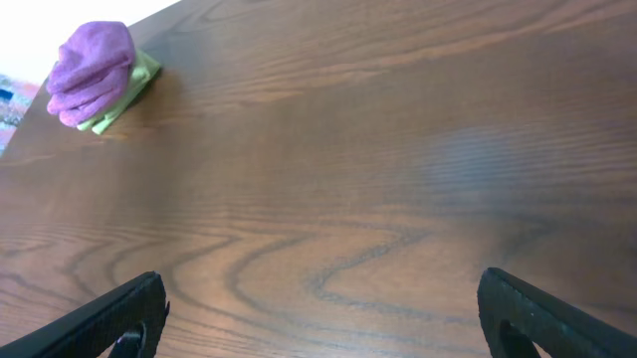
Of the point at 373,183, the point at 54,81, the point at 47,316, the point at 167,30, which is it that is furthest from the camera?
the point at 167,30

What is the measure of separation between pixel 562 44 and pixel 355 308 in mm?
284

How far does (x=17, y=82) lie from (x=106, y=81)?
31.17 inches

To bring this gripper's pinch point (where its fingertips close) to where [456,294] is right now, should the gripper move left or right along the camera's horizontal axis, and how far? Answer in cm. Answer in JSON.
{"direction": "right", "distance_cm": 10.2}

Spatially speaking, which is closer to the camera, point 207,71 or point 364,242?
point 364,242

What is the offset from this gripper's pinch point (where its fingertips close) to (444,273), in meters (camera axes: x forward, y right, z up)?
(0.147, 0.097, -0.038)

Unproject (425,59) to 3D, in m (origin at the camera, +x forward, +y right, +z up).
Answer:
(0.332, 0.113, 0.122)

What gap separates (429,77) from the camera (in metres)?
0.32

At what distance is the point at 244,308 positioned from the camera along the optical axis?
30.5cm

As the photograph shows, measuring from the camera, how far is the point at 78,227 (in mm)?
492

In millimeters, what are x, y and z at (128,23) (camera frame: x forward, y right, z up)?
(789, -461, 381)

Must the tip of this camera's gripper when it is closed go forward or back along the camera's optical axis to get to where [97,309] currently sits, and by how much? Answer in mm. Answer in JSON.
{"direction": "back", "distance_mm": 22}

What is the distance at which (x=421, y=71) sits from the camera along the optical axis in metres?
0.33

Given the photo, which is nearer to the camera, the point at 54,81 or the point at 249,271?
the point at 249,271

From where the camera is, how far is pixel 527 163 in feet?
0.81

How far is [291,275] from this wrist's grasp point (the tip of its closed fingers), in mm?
211

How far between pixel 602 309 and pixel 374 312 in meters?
0.14

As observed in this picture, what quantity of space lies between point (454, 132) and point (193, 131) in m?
0.34

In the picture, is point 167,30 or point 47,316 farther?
point 167,30

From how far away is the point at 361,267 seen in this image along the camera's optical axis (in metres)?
0.27

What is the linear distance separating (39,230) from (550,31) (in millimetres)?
759

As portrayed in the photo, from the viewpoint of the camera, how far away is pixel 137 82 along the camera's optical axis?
56.0cm

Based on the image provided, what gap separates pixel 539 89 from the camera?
0.27 m

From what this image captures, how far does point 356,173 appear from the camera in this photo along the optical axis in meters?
0.31

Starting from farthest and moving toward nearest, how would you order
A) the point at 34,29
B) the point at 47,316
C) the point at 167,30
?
1. the point at 34,29
2. the point at 167,30
3. the point at 47,316

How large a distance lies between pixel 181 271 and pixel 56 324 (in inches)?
12.43

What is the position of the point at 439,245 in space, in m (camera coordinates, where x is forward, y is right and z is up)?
(0.251, 0.097, -0.053)
